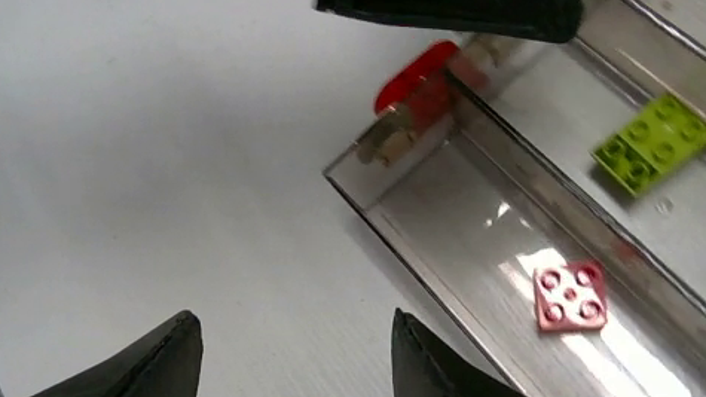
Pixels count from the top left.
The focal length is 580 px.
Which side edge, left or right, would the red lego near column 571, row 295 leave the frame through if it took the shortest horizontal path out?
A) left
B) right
B)
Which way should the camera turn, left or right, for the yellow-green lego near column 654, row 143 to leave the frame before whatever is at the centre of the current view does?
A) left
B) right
A)
